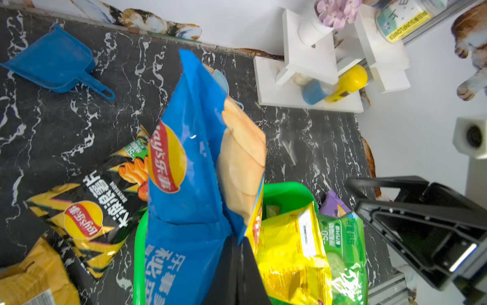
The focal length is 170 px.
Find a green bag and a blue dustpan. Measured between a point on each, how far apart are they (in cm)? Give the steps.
Green bag: pixel (342, 231), depth ≈ 30.7 cm
Blue dustpan: pixel (56, 62), depth ≈ 34.9 cm
Difference across the image ≈ 64.0 cm
Depth difference = 34.9 - 30.7 = 4.2 cm
Straight-line distance = √(difference across the image² + depth difference²) = √(64.0² + 4.2²) = 64.1 cm
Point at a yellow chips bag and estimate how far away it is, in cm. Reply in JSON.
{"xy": [293, 265], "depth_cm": 28.1}
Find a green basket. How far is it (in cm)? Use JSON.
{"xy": [286, 195], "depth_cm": 41.3}
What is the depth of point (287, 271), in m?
0.286
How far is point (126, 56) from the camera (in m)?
0.413
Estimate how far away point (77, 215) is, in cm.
27.6
